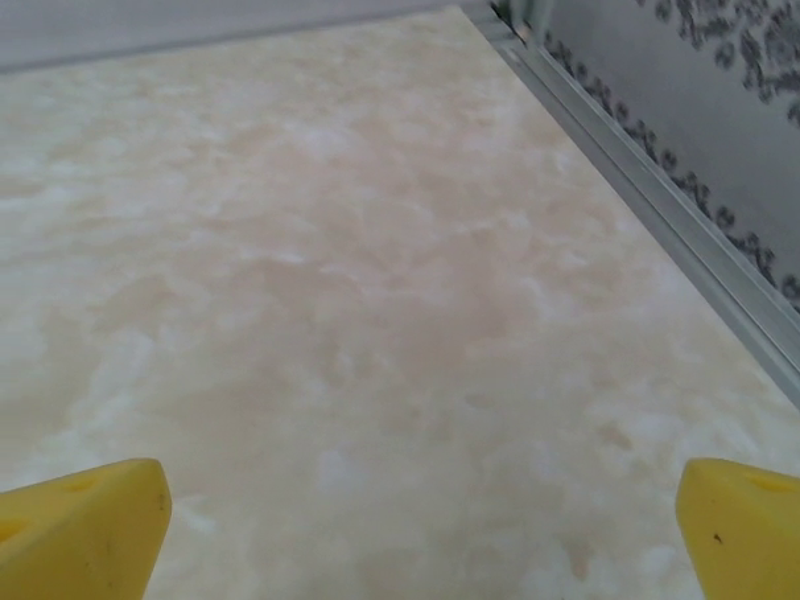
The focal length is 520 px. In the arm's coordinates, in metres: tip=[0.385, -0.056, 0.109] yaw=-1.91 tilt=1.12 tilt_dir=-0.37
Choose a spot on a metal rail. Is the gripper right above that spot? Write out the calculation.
Metal rail: at (660, 197)
Where the gripper would land: (405, 581)
Gap right in the image ≈ 0.143 m
Gap up in the image ≈ 0.193 m
Image right, in the arm's axes = (cos(yaw), sin(yaw)) = (cos(-1.91), sin(-1.91)) = (-0.333, -0.943)
Image up, in the arm's axes = (-sin(yaw), cos(yaw)) = (0.943, -0.333)
Move = gap right * image right + gap up * image up = 0.143 * (-0.333, -0.943) + 0.193 * (0.943, -0.333) = (0.134, -0.199) m
Goal = tip + move = (0.385, -0.056) + (0.134, -0.199) = (0.519, -0.255) m
Length of the move = sqrt(0.134^2 + (-0.199)^2) = 0.240 m
Lined up (within 0.02 m)? 0.240 >= 0.02, so no
